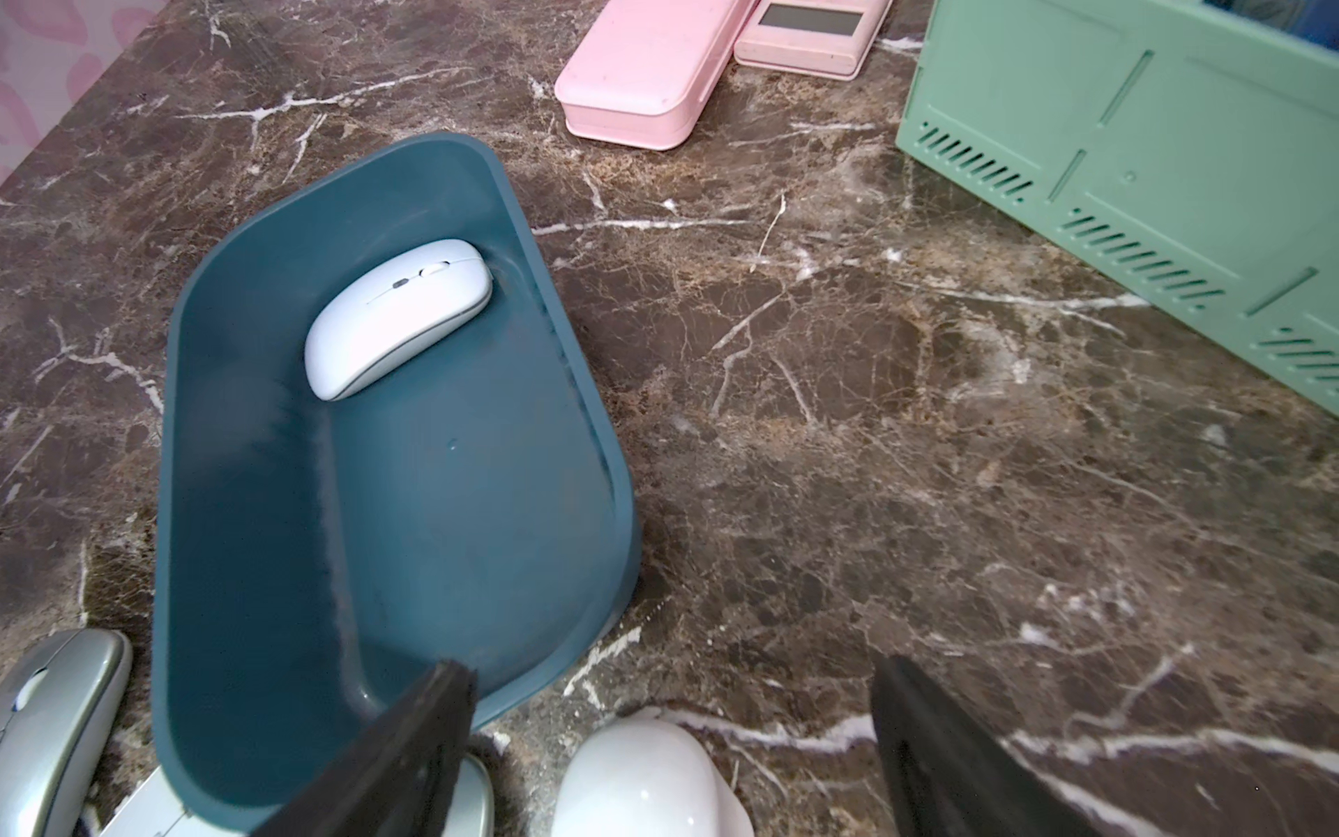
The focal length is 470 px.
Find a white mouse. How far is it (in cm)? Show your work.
Position in the image: (415, 298)
Opposite edges: (305, 368), (481, 257)
Span in pixels = √((481 − 305)² + (368 − 257)²) = 208 px
Real span ≈ 10.8 cm
Distance = focal length × real span / span in pixels = 470 × 10.8 / 208 = 24.4 cm
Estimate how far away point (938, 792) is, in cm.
7.5
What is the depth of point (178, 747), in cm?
14.2
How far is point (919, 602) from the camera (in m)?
0.179
